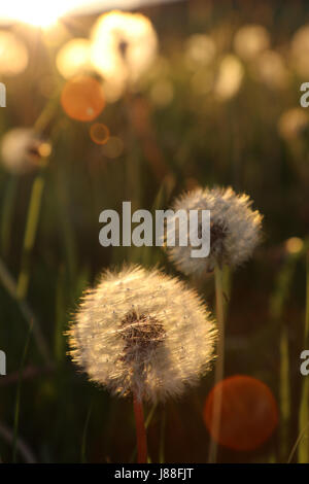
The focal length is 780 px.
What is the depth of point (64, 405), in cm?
36.8
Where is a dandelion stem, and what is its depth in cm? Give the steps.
Location: (218, 364)
Edge pixels: (212, 462), (220, 269)
Span in the image = √((220 - 212)² + (462 - 269)²) = 193 px
Physical span ≈ 7.8 cm
Distance from the camera = focal length × physical span / span in the image = 780 × 7.8 / 193 = 31.5 cm
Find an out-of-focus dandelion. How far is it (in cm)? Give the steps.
Location: (222, 249)
Edge pixels: (212, 461), (220, 189)
Span in the image = √((220 - 212)² + (461 - 189)²) = 272 px
Physical span ≈ 10.1 cm
Distance from the camera = focal length × physical span / span in the image = 780 × 10.1 / 272 = 29.0 cm
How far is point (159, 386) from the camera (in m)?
0.272
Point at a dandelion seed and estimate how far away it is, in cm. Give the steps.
Location: (142, 335)
Edge pixels: (74, 318), (212, 352)
Span in the image = √((212 - 74)² + (352 - 318)²) = 142 px
Physical span ≈ 5.0 cm
Distance from the camera = focal length × physical span / span in the image = 780 × 5.0 / 142 = 27.5 cm
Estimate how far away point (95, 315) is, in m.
0.281
